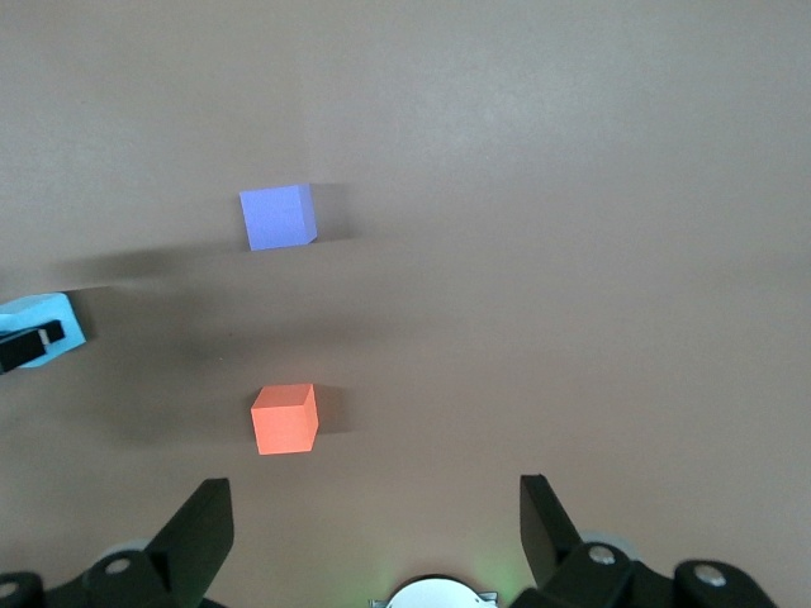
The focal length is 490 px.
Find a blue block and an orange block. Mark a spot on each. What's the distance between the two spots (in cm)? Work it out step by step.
Blue block: pixel (280, 214), depth ≈ 49.4 cm
Orange block: pixel (283, 411), depth ≈ 55.9 cm
Difference across the image ≈ 21.2 cm
Depth difference = 55.9 - 49.4 = 6.5 cm
Distance = sqrt(difference across the image^2 + depth difference^2) = sqrt(21.2^2 + 6.5^2) = 22.2 cm
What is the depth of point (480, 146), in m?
0.532
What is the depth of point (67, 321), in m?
0.541
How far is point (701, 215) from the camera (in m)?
0.552
